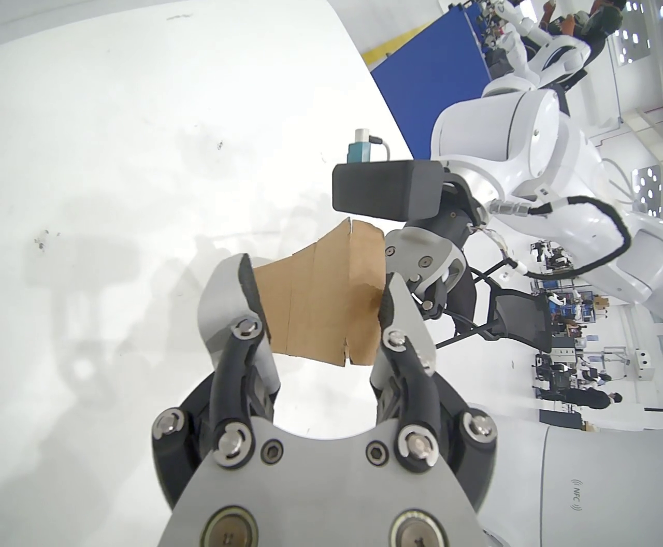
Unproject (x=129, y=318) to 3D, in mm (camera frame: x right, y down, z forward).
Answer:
(-151, 30, 187)

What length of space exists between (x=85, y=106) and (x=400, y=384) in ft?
0.96

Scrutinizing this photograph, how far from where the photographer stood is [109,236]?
0.606 feet

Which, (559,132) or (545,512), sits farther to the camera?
(545,512)

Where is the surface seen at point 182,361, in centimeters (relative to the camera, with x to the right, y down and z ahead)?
(-12.0, 7.0, 20.9)

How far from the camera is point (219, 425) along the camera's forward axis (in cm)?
6.2

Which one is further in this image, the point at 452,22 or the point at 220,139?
the point at 452,22

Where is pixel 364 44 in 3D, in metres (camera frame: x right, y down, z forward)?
(0.374, -2.093, 2.091)

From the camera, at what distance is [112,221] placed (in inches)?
7.35

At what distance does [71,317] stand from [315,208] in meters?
0.28

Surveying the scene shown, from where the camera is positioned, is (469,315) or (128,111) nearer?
(128,111)

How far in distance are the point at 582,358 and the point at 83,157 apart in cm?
651.5

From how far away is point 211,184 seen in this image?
247 mm

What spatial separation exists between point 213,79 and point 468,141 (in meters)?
0.28

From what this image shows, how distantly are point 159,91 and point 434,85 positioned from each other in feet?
4.39

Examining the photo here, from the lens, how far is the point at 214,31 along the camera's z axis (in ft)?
0.88

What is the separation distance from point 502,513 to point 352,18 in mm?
3109

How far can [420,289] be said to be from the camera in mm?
203

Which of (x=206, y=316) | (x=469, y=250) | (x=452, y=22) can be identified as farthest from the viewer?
(x=469, y=250)

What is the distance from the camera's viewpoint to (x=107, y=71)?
19.2 cm

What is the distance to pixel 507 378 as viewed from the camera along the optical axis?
3.87 metres

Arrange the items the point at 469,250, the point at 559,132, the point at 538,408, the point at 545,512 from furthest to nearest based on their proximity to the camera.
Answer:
the point at 538,408
the point at 469,250
the point at 545,512
the point at 559,132

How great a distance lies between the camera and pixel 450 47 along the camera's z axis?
0.99 m
